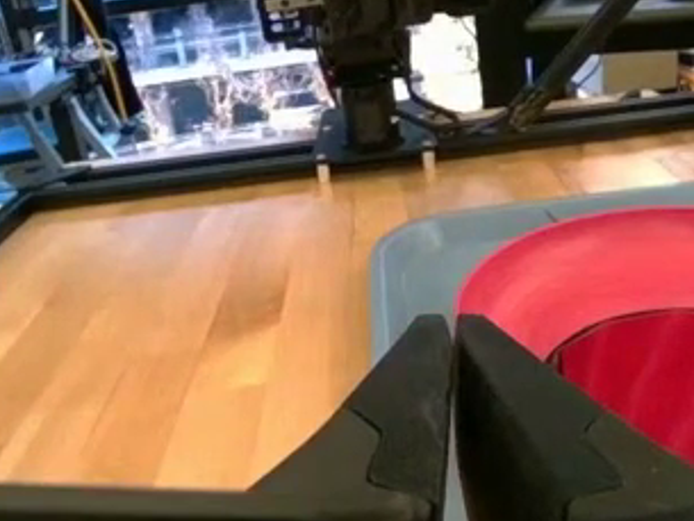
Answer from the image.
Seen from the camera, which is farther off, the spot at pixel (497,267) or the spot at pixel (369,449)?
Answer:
spot at pixel (497,267)
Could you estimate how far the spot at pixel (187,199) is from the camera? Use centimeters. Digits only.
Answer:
74.8
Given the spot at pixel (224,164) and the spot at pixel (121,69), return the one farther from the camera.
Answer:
spot at pixel (121,69)
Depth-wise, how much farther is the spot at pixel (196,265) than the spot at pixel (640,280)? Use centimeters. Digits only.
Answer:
14.6
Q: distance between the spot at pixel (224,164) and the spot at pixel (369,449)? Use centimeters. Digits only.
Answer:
74.3
